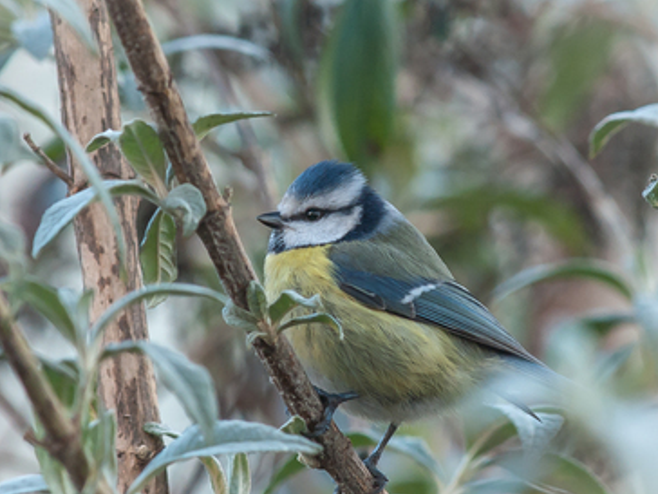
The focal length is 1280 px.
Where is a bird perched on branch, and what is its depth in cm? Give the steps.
Pixel: (382, 310)
Edge pixels: (284, 198), (530, 415)
Span in the image = √((530 − 284)² + (415 − 198)²) = 328 px
Actual span ≈ 8.6 cm
Distance = focal length × actual span ÷ span in the image = 1280 × 8.6 ÷ 328 = 33.6 cm
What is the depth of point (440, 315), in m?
0.337
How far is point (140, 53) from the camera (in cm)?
20.7
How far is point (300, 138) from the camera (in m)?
0.460
